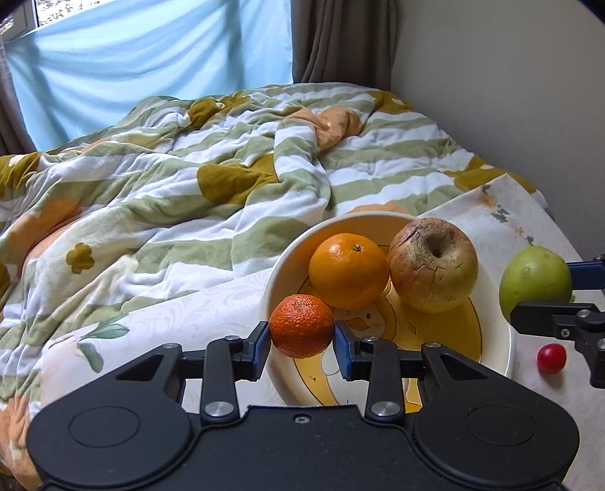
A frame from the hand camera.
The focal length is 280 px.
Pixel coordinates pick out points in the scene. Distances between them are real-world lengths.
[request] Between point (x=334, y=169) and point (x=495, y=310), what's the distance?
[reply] Approximately 53.9 centimetres.
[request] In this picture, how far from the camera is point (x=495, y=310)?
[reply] It's about 19.3 centimetres away.
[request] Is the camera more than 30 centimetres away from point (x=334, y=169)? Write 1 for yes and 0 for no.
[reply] 1
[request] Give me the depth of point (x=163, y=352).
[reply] I'd estimate 8.8 centimetres.
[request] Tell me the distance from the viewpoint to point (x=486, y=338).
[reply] About 19.0 centimetres from the camera.
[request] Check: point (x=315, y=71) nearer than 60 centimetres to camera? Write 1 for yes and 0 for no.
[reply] 0
